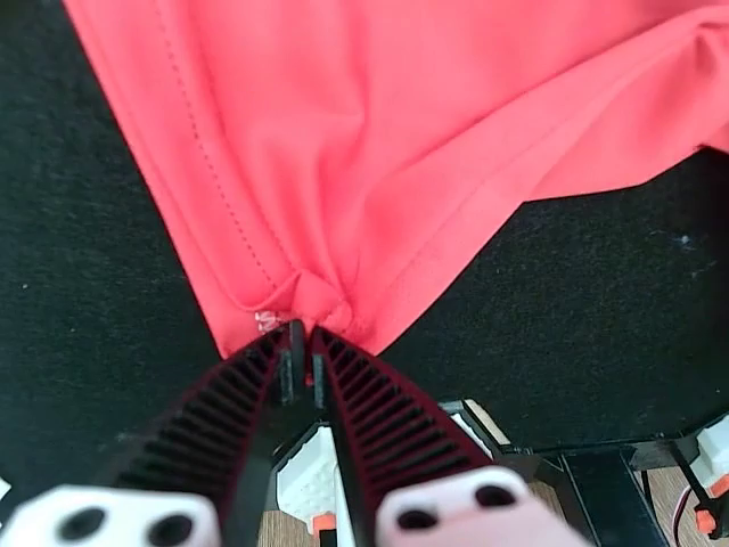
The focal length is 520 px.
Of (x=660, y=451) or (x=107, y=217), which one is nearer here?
(x=107, y=217)

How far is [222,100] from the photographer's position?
0.401ft

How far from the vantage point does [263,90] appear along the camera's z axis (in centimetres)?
12.1

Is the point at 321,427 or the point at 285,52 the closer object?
the point at 285,52

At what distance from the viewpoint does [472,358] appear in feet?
0.673

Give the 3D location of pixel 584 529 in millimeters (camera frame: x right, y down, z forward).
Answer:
(110, 124, 245)

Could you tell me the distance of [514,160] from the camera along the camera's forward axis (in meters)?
0.133

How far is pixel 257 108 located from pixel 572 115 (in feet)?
0.253

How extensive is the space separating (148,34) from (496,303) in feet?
0.444

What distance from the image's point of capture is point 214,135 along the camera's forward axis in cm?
12.5

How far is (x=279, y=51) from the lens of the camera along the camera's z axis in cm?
11.6

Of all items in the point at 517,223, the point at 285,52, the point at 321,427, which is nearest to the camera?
the point at 285,52

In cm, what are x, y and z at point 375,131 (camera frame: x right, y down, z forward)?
(0.6, -3.3, 12.9)

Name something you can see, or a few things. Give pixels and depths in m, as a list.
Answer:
- red shirt [376,149]: 0.131 m

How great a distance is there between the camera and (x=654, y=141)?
136mm

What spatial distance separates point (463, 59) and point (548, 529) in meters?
0.098

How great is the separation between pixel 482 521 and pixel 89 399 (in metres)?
0.176

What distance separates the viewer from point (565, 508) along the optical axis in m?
0.259
